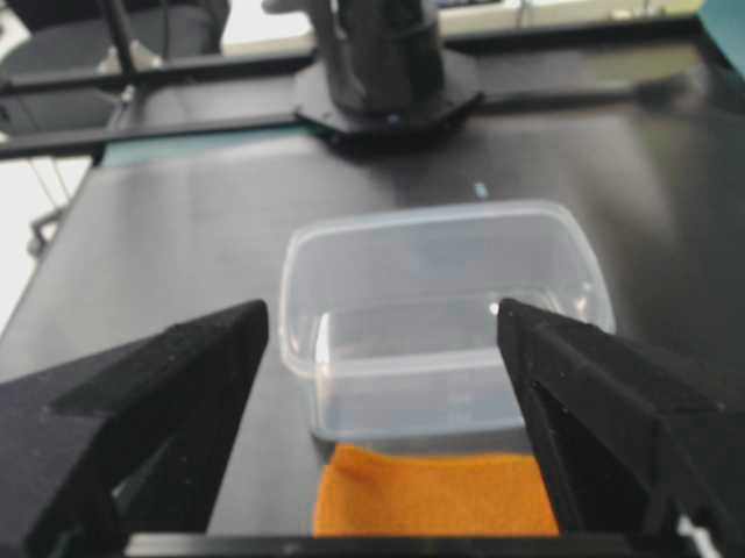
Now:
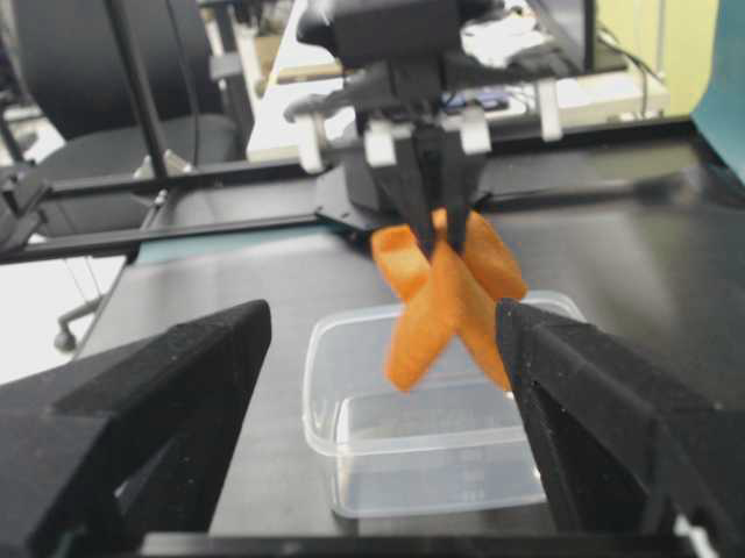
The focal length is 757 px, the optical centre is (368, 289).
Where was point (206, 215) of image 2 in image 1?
[177, 113]
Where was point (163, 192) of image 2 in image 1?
[131, 88]
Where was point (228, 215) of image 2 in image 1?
[201, 113]
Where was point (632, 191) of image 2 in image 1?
[633, 93]
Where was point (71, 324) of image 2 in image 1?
[43, 230]
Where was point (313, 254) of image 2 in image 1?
[292, 157]
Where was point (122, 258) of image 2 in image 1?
[88, 159]
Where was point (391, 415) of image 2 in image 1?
[374, 331]
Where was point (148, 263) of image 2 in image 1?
[115, 166]
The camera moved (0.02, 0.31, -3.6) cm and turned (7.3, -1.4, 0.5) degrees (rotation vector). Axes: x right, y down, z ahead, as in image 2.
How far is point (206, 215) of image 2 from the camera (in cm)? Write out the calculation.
Same point in image 1: (177, 113)
Lens distortion: small
Corrected for the turn = (177, 113) rotated by (-7.3, 1.4, -0.5) degrees = (199, 215)
Disparity in x = 199 - 206 = -7 px, too small to triangulate
Estimated depth ≈ 83.7 cm
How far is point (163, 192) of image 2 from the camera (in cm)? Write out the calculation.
Same point in image 1: (131, 88)
Lens distortion: small
Corrected for the turn = (131, 88) rotated by (-7.3, 1.4, -0.5) degrees = (155, 191)
Disparity in x = 155 - 163 = -8 px, too small to triangulate
Estimated depth ≈ 90.2 cm
